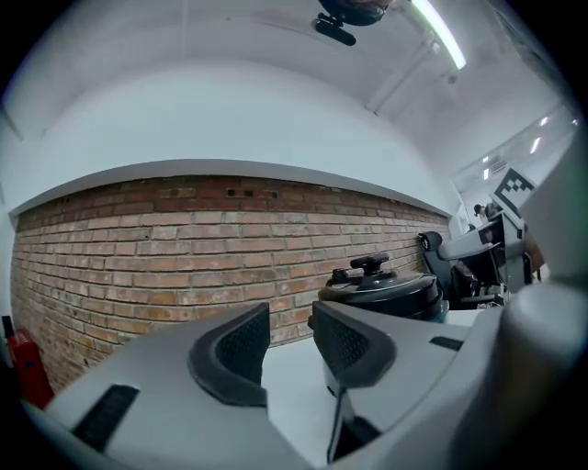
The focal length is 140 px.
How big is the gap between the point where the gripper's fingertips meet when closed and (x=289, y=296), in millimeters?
432

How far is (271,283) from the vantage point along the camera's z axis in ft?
1.629

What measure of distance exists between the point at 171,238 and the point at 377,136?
1623 millimetres

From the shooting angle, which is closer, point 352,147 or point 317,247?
point 317,247

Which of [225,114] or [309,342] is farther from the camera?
[225,114]

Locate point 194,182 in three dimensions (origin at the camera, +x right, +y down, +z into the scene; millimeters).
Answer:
(-415, -223, 513)

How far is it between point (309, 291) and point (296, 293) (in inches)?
2.16

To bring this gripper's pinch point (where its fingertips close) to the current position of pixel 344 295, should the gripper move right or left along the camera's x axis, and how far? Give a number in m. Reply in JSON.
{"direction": "right", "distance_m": 0.089}

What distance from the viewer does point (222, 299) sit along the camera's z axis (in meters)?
0.426

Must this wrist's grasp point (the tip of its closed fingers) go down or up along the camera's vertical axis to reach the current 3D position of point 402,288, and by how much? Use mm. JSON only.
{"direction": "down", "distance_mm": 34}

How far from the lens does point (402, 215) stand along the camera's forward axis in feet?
3.126

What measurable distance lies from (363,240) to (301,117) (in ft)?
2.609

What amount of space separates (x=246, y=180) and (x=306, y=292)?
547mm

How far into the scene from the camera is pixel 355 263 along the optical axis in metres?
0.251

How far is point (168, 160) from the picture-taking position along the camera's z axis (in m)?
0.364

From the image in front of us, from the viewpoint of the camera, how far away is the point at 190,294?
396 mm

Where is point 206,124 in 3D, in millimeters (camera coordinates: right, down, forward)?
(-360, -470, 451)

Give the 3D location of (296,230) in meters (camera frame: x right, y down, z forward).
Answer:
(0.026, -0.012, 0.598)

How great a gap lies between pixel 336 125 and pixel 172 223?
1084 mm

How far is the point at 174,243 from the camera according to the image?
424mm

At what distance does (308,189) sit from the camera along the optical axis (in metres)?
0.693

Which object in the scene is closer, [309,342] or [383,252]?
[309,342]

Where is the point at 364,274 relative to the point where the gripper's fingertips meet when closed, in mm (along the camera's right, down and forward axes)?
(141, 30, 146)

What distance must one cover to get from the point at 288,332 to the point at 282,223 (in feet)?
1.425

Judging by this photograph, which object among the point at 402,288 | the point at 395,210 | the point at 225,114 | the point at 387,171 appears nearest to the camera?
the point at 402,288

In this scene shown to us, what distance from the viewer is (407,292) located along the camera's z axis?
0.549 ft

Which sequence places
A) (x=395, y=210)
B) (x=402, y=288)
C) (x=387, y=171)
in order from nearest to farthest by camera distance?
(x=402, y=288)
(x=387, y=171)
(x=395, y=210)
